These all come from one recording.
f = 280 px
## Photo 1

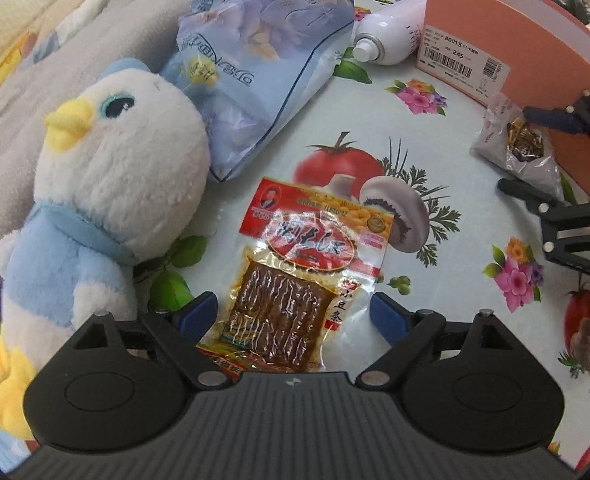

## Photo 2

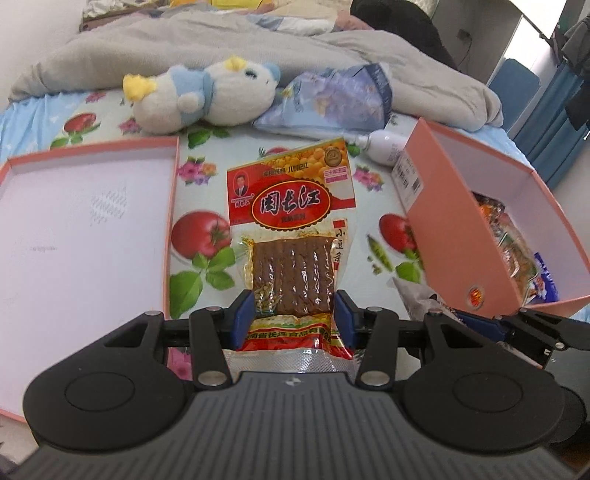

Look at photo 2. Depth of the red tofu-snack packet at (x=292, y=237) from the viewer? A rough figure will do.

176 millimetres

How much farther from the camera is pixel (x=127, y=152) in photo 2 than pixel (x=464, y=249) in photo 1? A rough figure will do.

159 millimetres

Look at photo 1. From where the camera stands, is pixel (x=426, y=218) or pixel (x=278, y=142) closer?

Pixel (x=426, y=218)

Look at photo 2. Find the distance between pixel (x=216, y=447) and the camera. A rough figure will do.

38 millimetres

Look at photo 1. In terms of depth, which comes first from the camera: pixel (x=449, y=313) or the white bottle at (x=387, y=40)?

Pixel (x=449, y=313)

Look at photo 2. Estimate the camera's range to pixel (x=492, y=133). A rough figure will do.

809 millimetres

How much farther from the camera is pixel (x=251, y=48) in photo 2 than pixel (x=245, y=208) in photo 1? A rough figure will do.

319 millimetres

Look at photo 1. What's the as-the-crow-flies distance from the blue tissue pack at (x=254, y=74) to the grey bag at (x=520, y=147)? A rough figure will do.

229 millimetres

